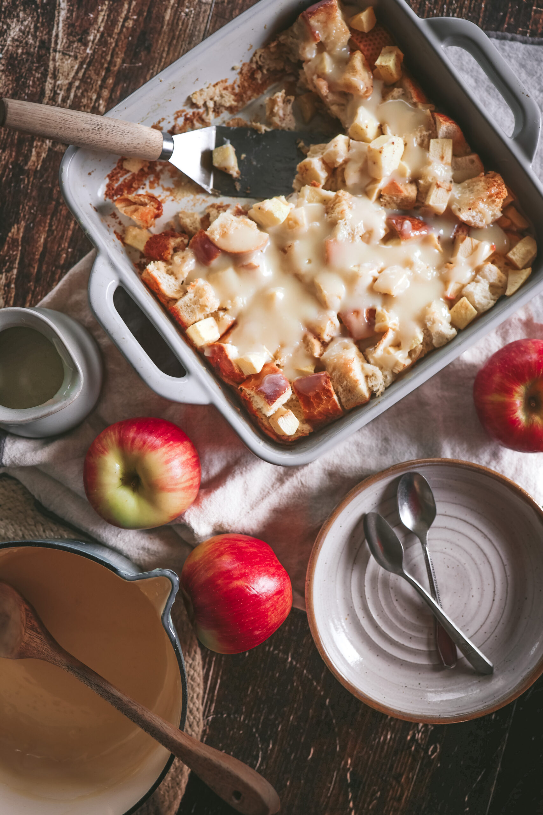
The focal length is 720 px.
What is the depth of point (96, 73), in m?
0.521
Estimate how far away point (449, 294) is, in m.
0.472
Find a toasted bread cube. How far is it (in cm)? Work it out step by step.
Pixel: (347, 373)
Opposite edges: (336, 340), (357, 405)
Span in the image = √((357 - 336)² + (405 - 340)²) = 68 px
Actual span ≈ 4.4 cm
Distance = focal length · actual span / span in the image = 720 · 4.4 / 68 = 46.6 cm
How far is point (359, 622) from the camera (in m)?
0.486
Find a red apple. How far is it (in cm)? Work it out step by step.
Pixel: (235, 591)
Opposite edges: (225, 535), (245, 650)
Span in the image = √((245 - 225)² + (650 - 535)²) = 117 px
Actual span ≈ 7.5 cm
Distance = focal length · actual span / span in the image = 720 · 7.5 / 117 = 46.2 cm
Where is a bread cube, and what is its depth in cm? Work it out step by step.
Pixel: (479, 200)
Opposite edges: (457, 217), (502, 178)
Span in the image = √((502 - 457)² + (217 - 178)²) = 60 px
Actual span ≈ 3.9 cm
Distance = focal length · actual span / span in the image = 720 · 3.9 / 60 = 46.8 cm
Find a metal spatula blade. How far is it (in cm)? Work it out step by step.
Pixel: (252, 156)
Opposite edges: (160, 156), (326, 140)
Span in the image = √((326 - 160)² + (156 - 140)²) = 167 px
Actual span ≈ 11.6 cm
Distance = focal length · actual span / span in the image = 720 · 11.6 / 167 = 50.0 cm
